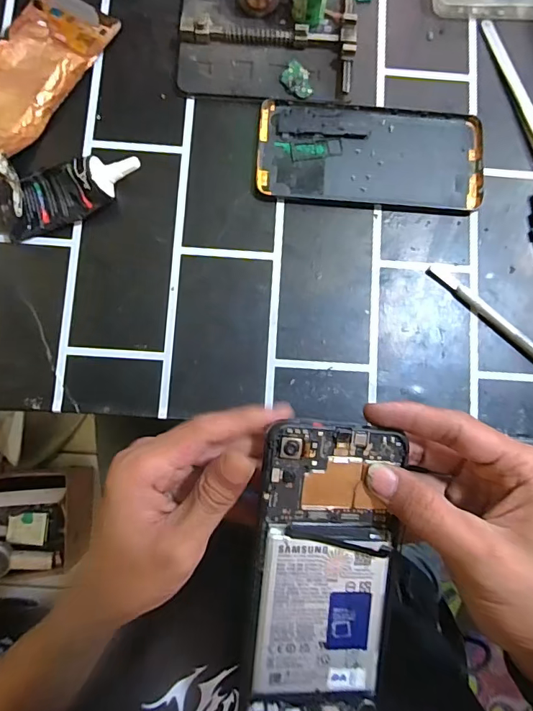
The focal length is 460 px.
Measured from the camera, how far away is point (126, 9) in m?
0.339

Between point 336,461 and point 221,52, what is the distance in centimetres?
30.3

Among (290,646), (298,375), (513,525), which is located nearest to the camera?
(513,525)

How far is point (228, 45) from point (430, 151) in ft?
0.552

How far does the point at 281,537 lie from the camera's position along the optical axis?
8.79 inches

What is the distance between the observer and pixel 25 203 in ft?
1.018

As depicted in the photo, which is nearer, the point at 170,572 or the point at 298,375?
the point at 170,572

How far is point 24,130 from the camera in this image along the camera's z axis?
1.057 ft

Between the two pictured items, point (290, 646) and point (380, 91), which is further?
point (380, 91)

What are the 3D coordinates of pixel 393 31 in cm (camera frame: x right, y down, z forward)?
(9.8, -25.0, 34.7)

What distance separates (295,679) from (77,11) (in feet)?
1.499

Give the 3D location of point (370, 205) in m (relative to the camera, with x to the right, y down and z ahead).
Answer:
(0.075, -0.108, 0.328)

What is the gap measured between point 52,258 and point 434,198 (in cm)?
27.4

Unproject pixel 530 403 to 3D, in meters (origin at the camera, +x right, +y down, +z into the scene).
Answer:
(0.183, 0.033, 0.319)

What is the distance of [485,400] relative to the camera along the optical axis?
318 mm

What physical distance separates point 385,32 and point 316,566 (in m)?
0.378

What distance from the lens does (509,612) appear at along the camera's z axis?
0.640ft

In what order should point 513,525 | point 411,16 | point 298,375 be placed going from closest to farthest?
point 513,525 → point 298,375 → point 411,16

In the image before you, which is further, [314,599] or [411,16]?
[411,16]

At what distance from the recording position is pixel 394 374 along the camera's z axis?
31.6 centimetres

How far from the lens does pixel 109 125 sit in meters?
0.330

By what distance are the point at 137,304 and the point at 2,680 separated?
25.4 centimetres

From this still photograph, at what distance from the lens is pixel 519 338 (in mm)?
314
